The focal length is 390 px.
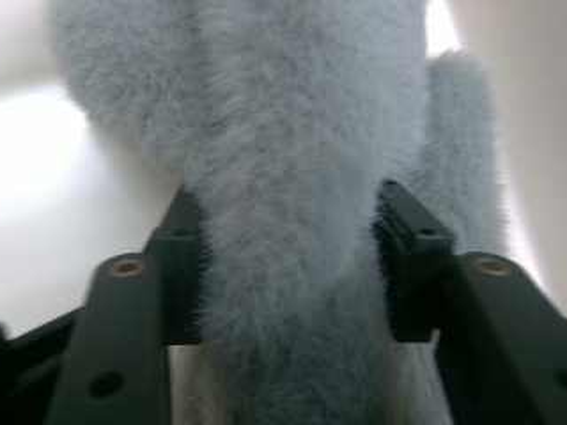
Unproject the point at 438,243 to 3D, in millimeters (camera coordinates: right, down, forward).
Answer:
(31, 6, 79)

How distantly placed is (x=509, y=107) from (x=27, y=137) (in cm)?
19.4

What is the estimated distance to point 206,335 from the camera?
0.08 metres

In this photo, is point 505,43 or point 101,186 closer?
point 101,186

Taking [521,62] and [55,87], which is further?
[521,62]

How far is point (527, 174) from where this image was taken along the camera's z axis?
0.17m

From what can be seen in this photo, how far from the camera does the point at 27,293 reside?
0.373 ft

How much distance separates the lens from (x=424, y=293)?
0.08 meters

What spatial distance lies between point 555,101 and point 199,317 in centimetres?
19.2

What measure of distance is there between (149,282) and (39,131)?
0.275ft

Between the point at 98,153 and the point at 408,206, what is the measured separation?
0.10 meters

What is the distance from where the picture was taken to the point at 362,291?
0.09m

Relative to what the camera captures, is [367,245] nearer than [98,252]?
Yes

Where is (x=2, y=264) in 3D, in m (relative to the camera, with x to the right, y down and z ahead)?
(-0.086, 0.016, 0.112)

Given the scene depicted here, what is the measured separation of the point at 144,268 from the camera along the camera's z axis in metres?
0.07

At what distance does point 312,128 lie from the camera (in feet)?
0.28

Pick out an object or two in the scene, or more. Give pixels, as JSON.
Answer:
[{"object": "fluffy grey plush sock", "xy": [303, 220]}]

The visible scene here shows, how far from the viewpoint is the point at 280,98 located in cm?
8.4
